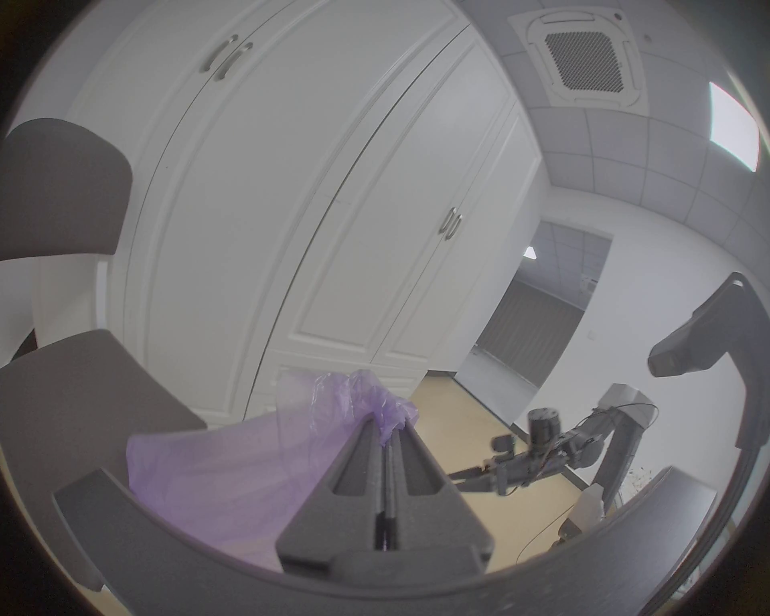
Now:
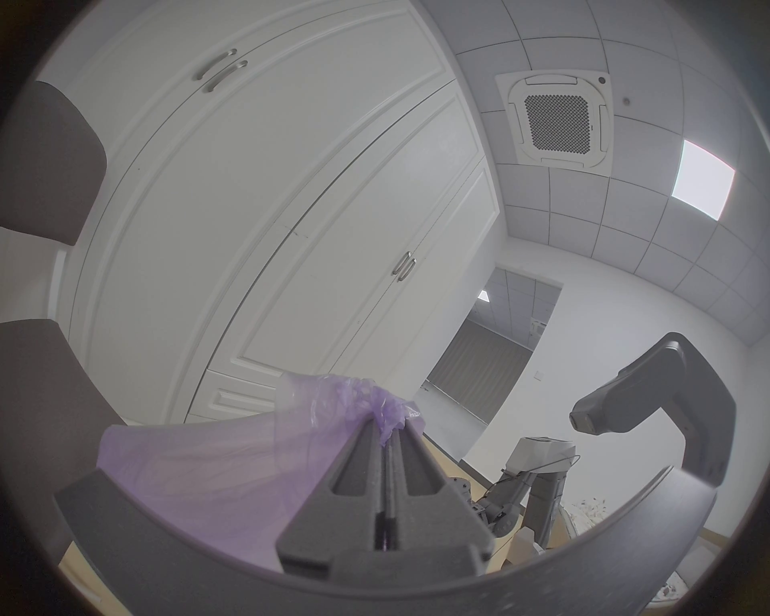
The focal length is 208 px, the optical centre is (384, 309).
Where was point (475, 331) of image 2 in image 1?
[522, 291]
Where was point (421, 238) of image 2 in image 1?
[465, 193]
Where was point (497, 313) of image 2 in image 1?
[545, 270]
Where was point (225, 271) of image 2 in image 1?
[273, 249]
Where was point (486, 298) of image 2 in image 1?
[533, 256]
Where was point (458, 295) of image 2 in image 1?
[505, 253]
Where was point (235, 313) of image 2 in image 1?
[288, 290]
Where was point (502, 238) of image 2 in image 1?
[544, 188]
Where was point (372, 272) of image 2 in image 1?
[419, 233]
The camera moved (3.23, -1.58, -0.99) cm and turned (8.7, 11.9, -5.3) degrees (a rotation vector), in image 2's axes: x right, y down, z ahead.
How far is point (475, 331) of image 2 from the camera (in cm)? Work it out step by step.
In image 1: (522, 291)
Lens distortion: too large to triangulate
Depth by eye ≈ 587.8 cm
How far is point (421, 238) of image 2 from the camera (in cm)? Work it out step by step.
In image 1: (465, 193)
Lens distortion: too large to triangulate
Depth by eye ≈ 77.9 cm
